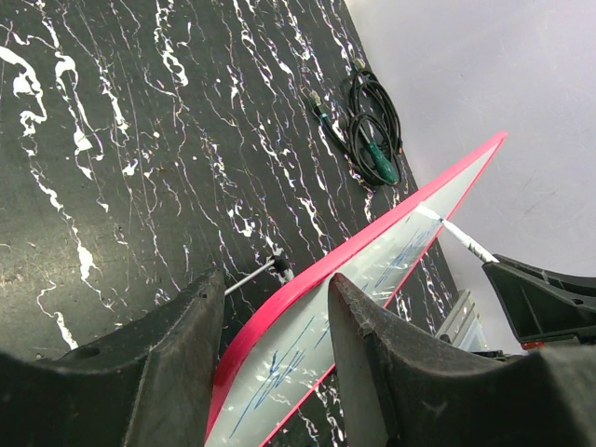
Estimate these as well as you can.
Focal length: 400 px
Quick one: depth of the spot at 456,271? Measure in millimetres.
934 millimetres.

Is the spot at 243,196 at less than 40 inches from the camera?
Yes.

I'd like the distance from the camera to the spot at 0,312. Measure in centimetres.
27.3 centimetres.

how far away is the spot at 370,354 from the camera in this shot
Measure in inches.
3.2 inches.

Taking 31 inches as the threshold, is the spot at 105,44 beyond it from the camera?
No.

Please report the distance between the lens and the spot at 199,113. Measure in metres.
0.468 metres.

